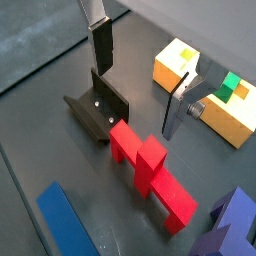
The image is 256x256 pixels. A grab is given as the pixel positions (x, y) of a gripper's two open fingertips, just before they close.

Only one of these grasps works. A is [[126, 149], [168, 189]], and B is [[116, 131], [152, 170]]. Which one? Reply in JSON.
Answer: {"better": "A", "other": "finger_hits_object"}

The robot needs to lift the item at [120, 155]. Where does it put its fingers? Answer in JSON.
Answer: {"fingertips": [[131, 172], [166, 157]]}

